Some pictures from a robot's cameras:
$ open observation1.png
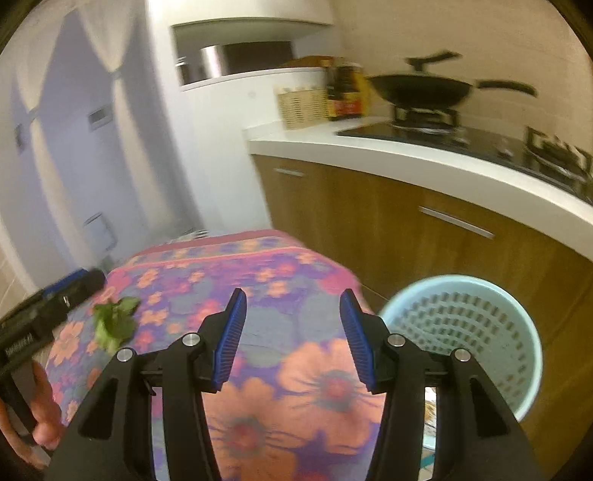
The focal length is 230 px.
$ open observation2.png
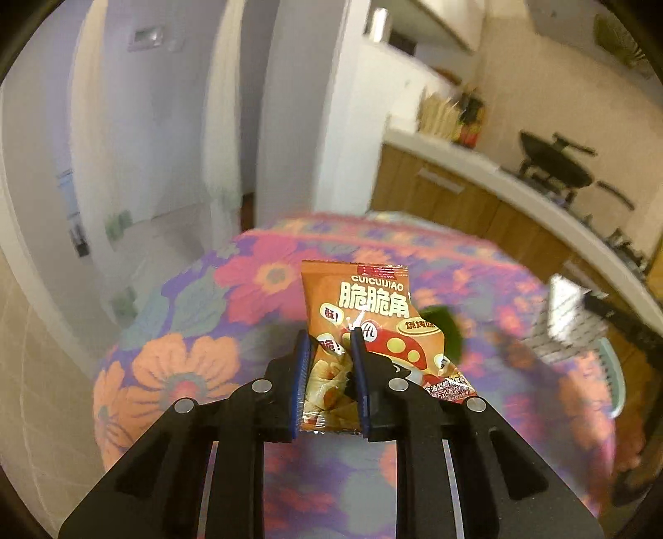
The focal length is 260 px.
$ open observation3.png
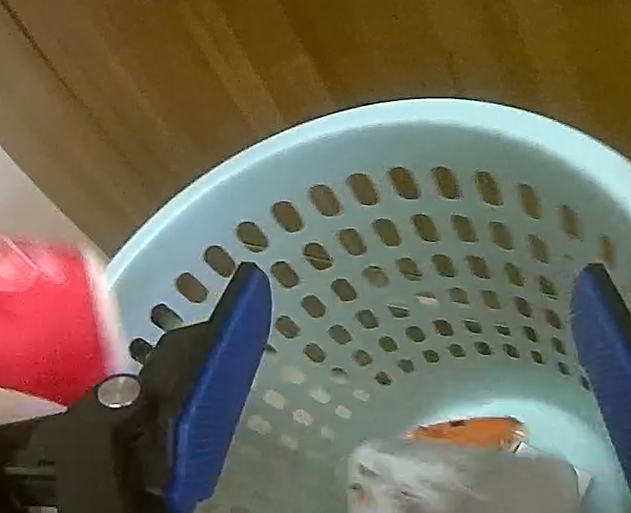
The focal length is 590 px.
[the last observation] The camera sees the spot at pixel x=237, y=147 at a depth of forty-three centimetres.
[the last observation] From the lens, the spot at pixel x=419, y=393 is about thirty-eight centimetres away.
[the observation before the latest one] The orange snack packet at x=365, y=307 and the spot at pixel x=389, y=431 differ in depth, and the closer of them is the spot at pixel x=389, y=431.
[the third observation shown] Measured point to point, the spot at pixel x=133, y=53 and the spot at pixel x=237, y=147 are ten centimetres apart.
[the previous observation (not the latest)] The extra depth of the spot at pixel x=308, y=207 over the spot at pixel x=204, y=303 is forty-seven centimetres.
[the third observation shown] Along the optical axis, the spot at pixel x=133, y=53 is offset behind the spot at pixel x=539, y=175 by nineteen centimetres.
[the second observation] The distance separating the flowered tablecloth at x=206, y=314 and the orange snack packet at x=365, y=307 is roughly fifteen centimetres.
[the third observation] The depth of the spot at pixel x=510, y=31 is twenty-three centimetres.
